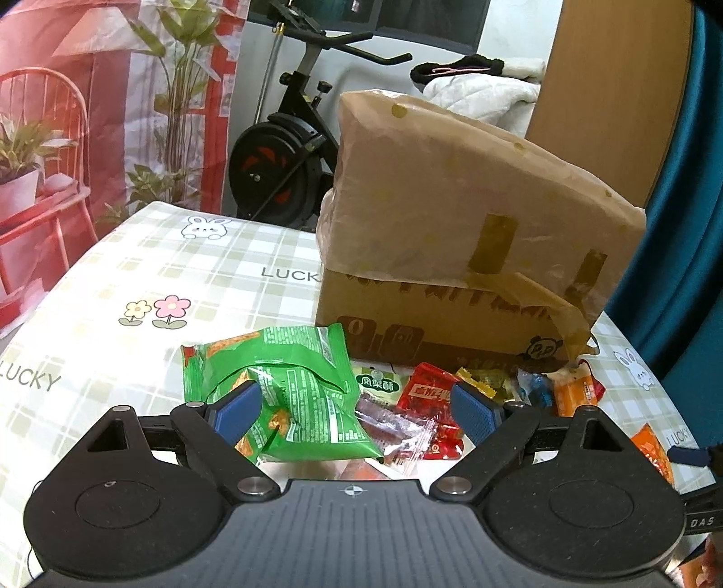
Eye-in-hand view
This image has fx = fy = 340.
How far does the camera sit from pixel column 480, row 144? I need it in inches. 7.8
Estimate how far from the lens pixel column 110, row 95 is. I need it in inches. 20.9
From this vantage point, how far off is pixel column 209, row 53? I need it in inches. 28.0
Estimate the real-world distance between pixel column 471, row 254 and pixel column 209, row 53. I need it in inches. 38.9
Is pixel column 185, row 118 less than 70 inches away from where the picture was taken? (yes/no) yes
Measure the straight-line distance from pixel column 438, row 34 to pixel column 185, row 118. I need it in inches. 42.6
